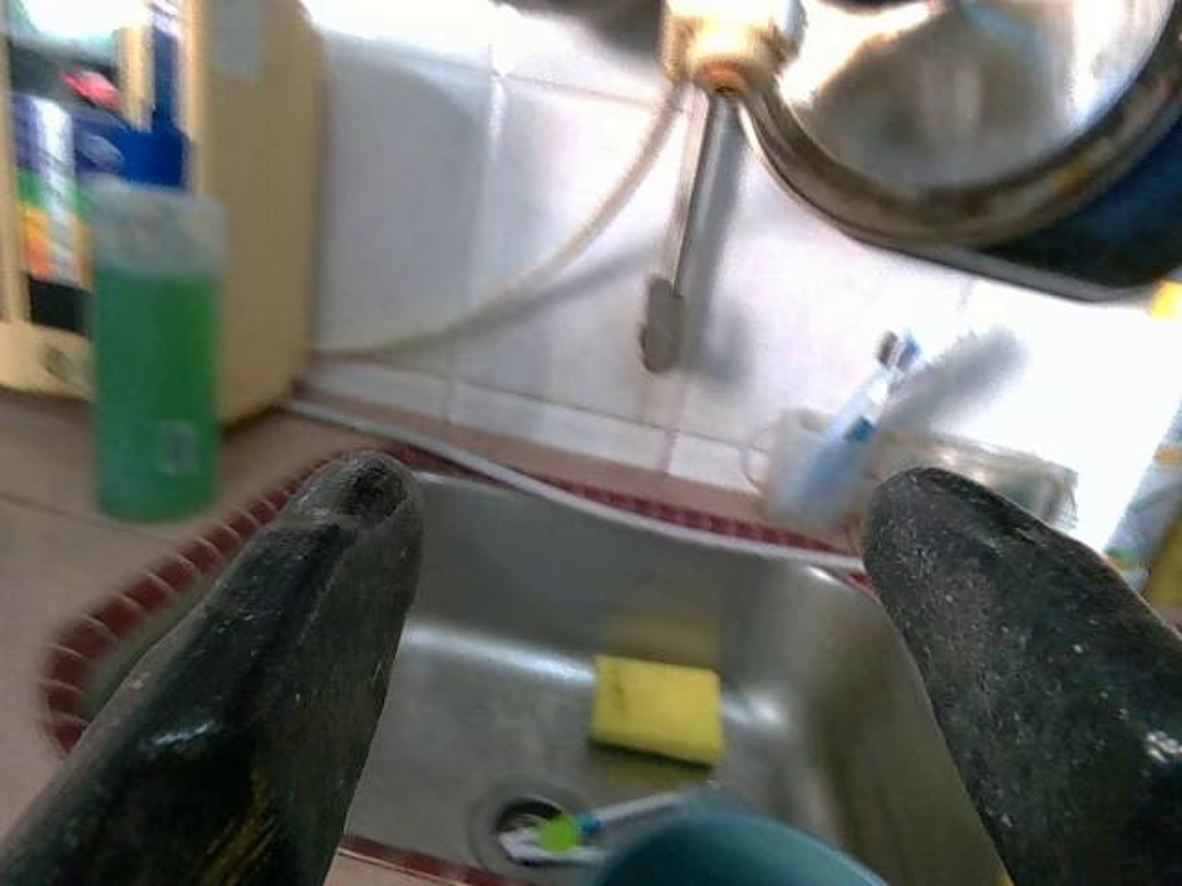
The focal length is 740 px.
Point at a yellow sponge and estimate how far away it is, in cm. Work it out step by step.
Pixel: (658, 709)
Edges: (595, 701), (719, 718)
Span in pixels = sqrt((719 - 595)**2 + (718 - 701)**2) = 125 px
Actual span ~ 9.3 cm
Distance from the camera = focal length * actual span / span in pixels = 740 * 9.3 / 125 = 55.1 cm
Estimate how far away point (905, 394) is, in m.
0.579
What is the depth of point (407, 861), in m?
0.246
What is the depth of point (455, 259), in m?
0.593
